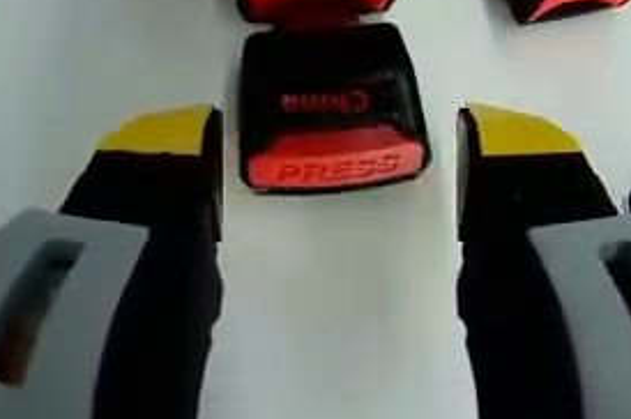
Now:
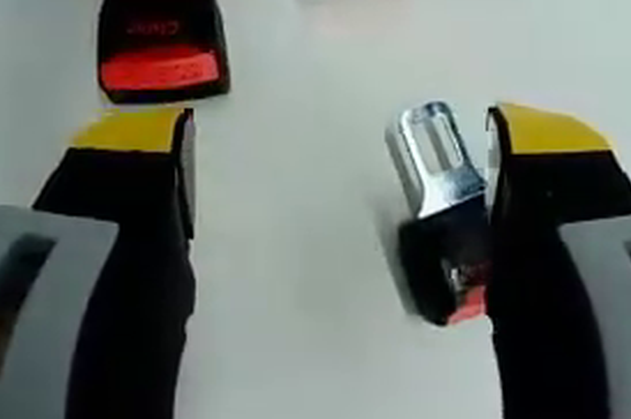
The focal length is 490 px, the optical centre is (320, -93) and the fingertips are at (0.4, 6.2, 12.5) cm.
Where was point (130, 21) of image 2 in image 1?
[293, 90]
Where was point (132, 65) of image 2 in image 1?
[299, 159]
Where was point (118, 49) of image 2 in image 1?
[280, 131]
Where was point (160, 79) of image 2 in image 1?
[342, 174]
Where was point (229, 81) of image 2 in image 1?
[426, 166]
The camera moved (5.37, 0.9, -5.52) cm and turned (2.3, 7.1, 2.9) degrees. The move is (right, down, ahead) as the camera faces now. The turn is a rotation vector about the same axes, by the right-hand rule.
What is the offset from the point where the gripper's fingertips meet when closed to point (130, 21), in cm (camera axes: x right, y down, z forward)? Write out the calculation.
Same point in image 1: (293, 90)
Lens distortion: too large to triangulate
Depth by eye ~ 17.0 cm
Right of the camera ~ -7.1 cm
Down from the camera ~ 4.3 cm
Offset = (right, down, depth) - fingertips = (-7.1, 4.3, 17.0) - (0.4, 6.2, 12.5) = (-7.5, -1.9, 4.5) cm
Is that point where the fingertips would close? no
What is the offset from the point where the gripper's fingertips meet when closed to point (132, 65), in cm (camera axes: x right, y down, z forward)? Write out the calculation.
Same point in image 1: (299, 159)
Lens distortion: too large to triangulate
Depth by eye ~ 16.4 cm
Right of the camera ~ -6.9 cm
Down from the camera ~ 5.8 cm
Offset = (right, down, depth) - fingertips = (-6.9, 5.8, 16.4) - (0.4, 6.2, 12.5) = (-7.3, -0.4, 3.9) cm
Is that point where the fingertips would close? no
